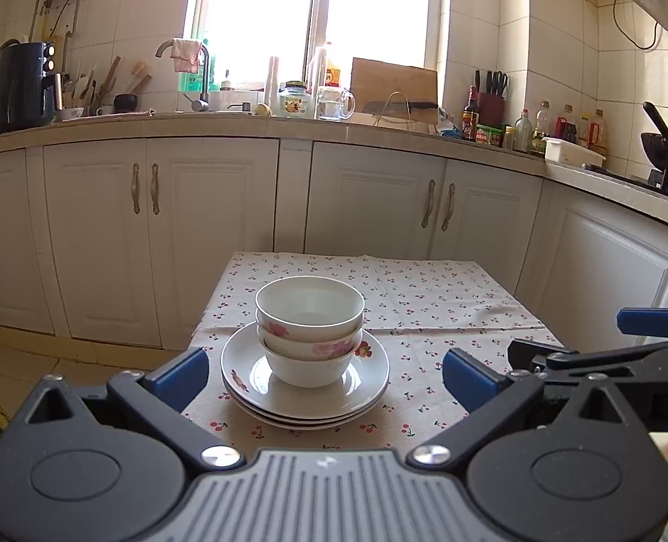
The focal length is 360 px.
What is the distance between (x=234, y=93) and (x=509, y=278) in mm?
1212

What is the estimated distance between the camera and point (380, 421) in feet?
1.132

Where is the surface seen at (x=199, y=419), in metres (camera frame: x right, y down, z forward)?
(-0.134, 0.149, 0.321)

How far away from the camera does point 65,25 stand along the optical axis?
924 mm

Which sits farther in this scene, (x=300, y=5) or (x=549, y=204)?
(x=300, y=5)

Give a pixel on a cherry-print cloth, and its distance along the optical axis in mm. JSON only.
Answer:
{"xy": [426, 308], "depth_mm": 586}

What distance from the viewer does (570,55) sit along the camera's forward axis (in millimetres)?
1044

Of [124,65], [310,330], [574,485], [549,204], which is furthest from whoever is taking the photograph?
[124,65]

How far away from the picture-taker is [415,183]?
3.136ft

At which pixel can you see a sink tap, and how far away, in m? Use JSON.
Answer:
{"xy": [205, 79], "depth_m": 1.070}

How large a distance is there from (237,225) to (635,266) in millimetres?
1038

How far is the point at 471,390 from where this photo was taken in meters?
0.115

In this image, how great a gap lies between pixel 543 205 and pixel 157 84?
145.9 cm

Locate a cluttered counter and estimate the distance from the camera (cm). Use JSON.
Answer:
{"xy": [281, 120], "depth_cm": 80.2}

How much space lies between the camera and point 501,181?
3.205 feet

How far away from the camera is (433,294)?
637 mm

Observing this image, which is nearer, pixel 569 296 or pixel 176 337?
pixel 569 296

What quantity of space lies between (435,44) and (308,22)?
1.799 ft

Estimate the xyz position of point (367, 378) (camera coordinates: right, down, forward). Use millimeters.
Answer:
(35, 113, 365)

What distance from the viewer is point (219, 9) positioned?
1138mm
